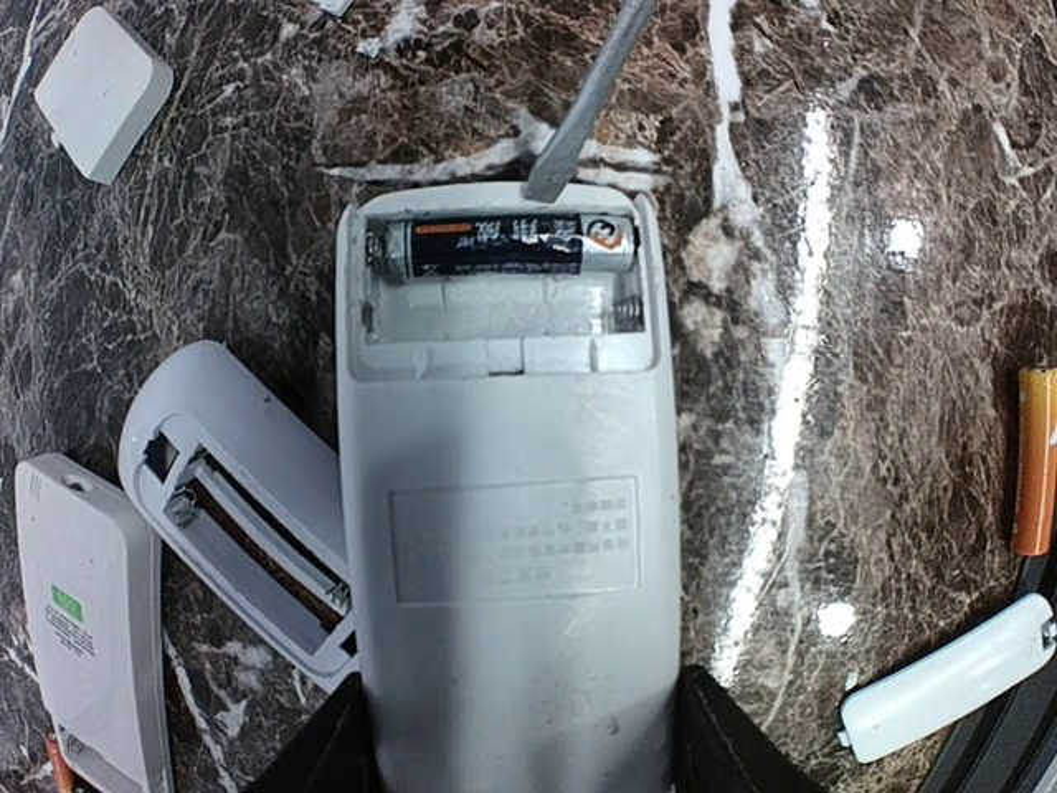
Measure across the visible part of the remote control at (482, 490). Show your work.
Real span ≈ 5.2 cm
Endpoints: (343, 496), (675, 484)
Span in pixels = √((675 − 343)² + (496 − 484)²) = 332 px
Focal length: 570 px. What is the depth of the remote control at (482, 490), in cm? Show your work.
Depth = focal length × real span / span in pixels = 570 × 5.2 / 332 = 8.9 cm
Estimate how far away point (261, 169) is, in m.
0.116
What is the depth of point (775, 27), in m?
0.094
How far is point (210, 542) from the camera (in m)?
0.108
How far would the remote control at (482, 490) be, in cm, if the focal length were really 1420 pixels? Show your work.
Depth = focal length × real span / span in pixels = 1420 × 5.2 / 332 = 22.2 cm
